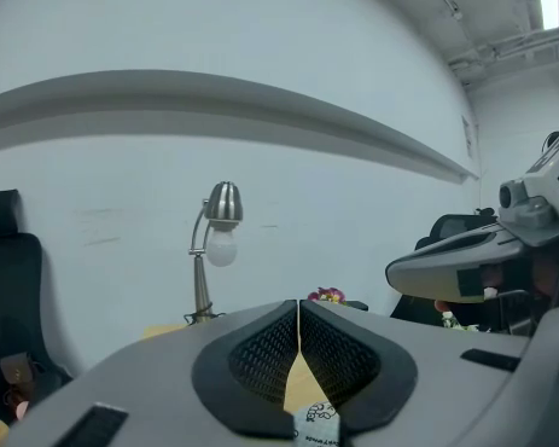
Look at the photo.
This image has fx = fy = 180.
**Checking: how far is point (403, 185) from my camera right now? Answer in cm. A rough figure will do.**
Around 110 centimeters

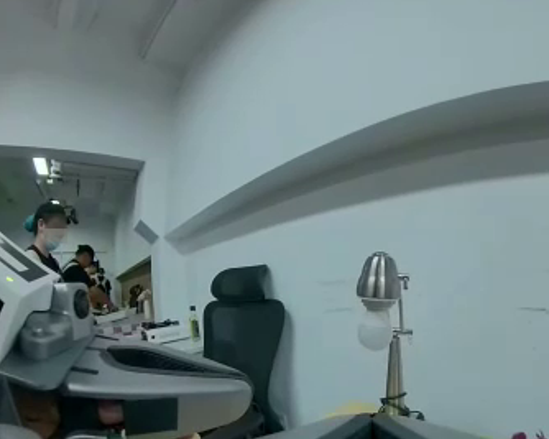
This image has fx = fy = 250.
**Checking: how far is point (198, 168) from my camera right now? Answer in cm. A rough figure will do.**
Around 169 centimeters

